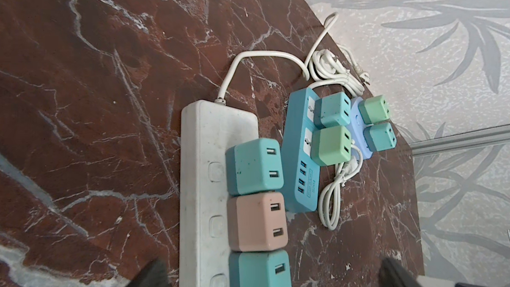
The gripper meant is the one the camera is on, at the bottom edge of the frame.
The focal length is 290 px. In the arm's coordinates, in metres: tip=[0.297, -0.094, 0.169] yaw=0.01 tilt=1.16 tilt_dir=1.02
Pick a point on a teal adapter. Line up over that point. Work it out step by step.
Teal adapter: at (259, 269)
Where the gripper would land: (80, 265)
Offset right in the image ≈ 0.099 m
Offset up in the image ≈ -0.005 m
Image right, in the arm's axes = (cos(yaw), sin(yaw)) = (cos(0.01), sin(0.01)) = (1.000, 0.010)
Image up, in the arm's axes = (-sin(yaw), cos(yaw)) = (-0.010, 1.000)
Move = offset right · image right + offset up · image up = 0.099 · (1.000, 0.010) + (-0.005) · (-0.010, 1.000) = (0.099, -0.004) m
New position = tip + move = (0.297, -0.094) + (0.099, -0.004) = (0.396, -0.098) m
Distance to move = √(0.099² + (-0.004)²) = 0.099 m
Already lined up (within 0.02 m)? 0.099 ≥ 0.02, so no
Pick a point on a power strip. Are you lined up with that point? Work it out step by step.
Power strip: at (217, 127)
Where the gripper would land: (80, 265)
Offset right in the image ≈ 0.076 m
Offset up in the image ≈ 0.104 m
Image right, in the arm's axes = (cos(yaw), sin(yaw)) = (cos(0.01), sin(0.01)) = (1.000, 0.010)
Image up, in the arm's axes = (-sin(yaw), cos(yaw)) = (-0.010, 1.000)
Move = offset right · image right + offset up · image up = 0.076 · (1.000, 0.010) + 0.104 · (-0.010, 1.000) = (0.075, 0.105) m
New position = tip + move = (0.297, -0.094) + (0.075, 0.105) = (0.372, 0.011) m
Distance to move = √(0.075² + 0.105²) = 0.129 m
Lined up (within 0.02 m)? 0.129 ≥ 0.02, so no
